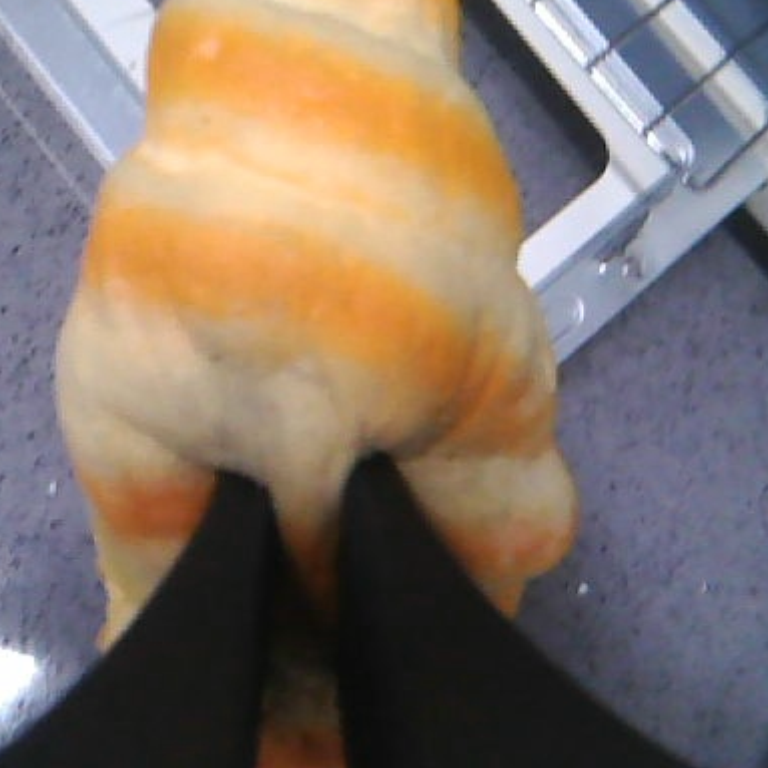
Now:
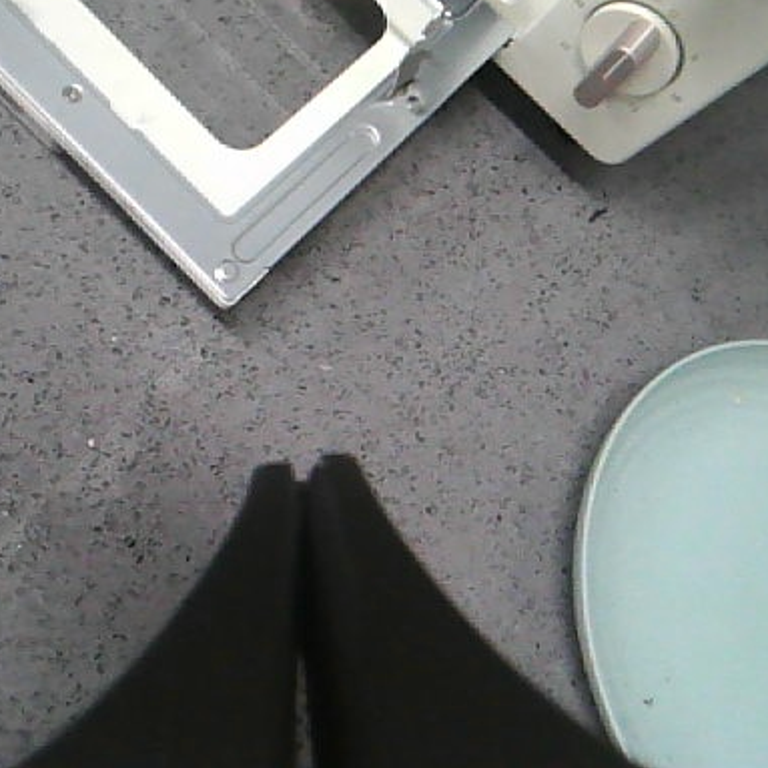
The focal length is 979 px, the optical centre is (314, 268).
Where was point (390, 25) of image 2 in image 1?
[613, 160]
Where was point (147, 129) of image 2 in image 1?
hidden
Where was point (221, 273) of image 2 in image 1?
hidden
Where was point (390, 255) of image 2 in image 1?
[580, 428]
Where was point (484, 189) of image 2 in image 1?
[707, 348]
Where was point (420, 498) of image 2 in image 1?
hidden
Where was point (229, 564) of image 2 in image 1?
on the gripper
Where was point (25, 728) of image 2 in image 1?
out of view
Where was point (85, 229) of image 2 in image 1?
hidden
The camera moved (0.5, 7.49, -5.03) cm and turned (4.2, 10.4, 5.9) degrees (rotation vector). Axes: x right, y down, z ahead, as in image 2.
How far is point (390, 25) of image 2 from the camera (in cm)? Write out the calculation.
Match in image 1: (613, 160)
Lens distortion: small
Without the rotation = (613, 160) rotated by (-4.2, -10.4, -5.9) degrees = (418, 215)
Disparity in y = 215 − 25 = 190 px
Pixels from centre = 215 − 268 = -53 px
Depth = (focal length × move down − pixels from centre × move ahead) / disparity = (979 × 7.49 − (-53) × (-5.03)) / 190 = (7332.71 − 266.59) / 190 = 7066.12 / 190 = 37.2 cm
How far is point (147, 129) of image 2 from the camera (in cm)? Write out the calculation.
Match in image 1: hidden, so can't triangulate
Depth by eye ≈ 32.3 cm
